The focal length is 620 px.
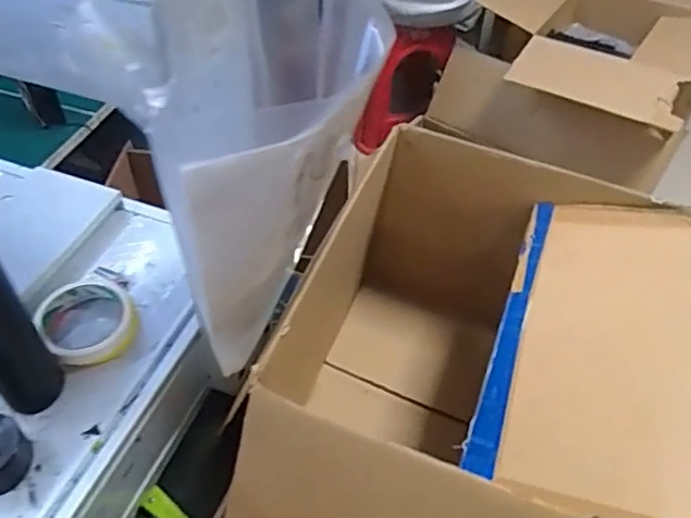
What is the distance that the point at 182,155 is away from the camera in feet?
1.231

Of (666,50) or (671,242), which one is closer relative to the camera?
(671,242)

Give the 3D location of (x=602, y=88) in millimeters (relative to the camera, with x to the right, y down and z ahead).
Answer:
(671, -446, 1673)

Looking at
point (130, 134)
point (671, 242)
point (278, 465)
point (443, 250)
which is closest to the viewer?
point (278, 465)

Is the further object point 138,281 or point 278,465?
point 138,281

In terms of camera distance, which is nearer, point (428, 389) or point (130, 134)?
point (428, 389)

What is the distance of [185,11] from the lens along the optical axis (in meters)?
0.399

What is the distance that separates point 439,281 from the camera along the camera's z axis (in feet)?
3.176

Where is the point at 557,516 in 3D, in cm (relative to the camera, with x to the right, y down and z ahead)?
(16.8, 20.4, 50.4)

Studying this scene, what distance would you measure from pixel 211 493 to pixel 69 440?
0.574ft

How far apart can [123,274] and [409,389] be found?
1.640 feet

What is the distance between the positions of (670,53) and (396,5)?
0.844 meters

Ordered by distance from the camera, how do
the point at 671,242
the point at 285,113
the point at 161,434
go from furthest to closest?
1. the point at 671,242
2. the point at 161,434
3. the point at 285,113

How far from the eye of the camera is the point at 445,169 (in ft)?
2.849

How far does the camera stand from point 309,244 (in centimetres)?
72.0

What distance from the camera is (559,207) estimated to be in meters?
0.832

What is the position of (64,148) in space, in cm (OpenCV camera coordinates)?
(-57.3, -22.5, 124.3)

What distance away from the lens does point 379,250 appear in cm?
100.6

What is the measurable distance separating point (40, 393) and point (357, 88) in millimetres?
393

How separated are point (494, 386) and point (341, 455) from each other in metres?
0.187

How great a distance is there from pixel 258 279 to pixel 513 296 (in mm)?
318

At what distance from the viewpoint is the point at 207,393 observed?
0.715 meters

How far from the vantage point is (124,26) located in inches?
14.13
